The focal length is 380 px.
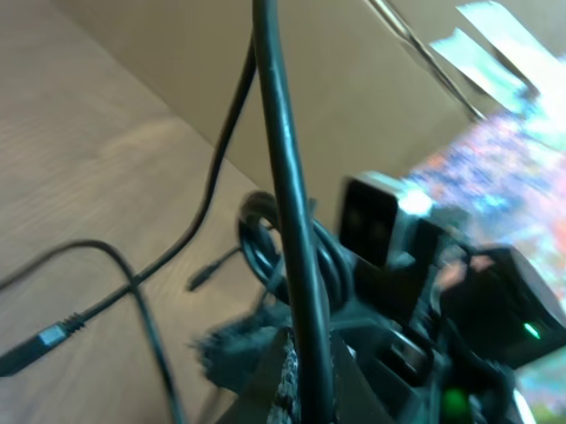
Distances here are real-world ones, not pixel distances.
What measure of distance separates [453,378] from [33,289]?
16.94 inches

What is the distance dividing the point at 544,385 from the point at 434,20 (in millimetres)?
1071

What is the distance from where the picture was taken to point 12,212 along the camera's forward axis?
472 millimetres

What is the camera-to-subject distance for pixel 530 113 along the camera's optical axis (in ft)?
2.301

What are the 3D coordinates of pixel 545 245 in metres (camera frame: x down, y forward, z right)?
(0.078, 0.834, 0.606)

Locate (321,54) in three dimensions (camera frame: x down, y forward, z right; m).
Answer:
(-0.293, 0.709, 0.072)

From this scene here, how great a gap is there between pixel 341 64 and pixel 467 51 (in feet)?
0.740

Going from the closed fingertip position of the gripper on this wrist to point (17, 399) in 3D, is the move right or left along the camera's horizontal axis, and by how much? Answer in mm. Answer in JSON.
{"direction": "left", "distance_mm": 251}

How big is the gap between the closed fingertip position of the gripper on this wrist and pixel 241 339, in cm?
6.9

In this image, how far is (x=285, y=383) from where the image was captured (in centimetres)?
7.4

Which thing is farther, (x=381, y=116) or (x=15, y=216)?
(x=381, y=116)

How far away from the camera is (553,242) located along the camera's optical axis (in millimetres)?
825

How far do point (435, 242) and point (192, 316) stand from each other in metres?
0.438

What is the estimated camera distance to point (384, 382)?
0.189 metres

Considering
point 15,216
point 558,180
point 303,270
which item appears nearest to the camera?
point 303,270

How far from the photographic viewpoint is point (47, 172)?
53.5cm

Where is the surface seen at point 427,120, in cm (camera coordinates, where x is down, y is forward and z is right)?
(-17.9, 72.7, 28.2)

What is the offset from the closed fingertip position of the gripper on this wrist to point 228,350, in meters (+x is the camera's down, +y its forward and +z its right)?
(0.020, 0.057, -0.028)

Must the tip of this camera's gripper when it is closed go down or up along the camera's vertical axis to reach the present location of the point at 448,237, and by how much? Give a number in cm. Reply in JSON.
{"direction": "up", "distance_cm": 2.1}

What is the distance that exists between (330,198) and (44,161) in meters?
0.535

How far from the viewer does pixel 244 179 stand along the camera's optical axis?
0.858 meters

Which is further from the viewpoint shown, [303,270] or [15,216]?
[15,216]

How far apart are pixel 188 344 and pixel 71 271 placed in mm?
171

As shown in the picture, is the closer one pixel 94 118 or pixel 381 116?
pixel 94 118

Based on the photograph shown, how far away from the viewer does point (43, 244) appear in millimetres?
474

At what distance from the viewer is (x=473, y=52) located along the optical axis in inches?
25.67

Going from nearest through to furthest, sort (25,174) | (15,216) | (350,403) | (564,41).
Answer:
(350,403)
(15,216)
(25,174)
(564,41)
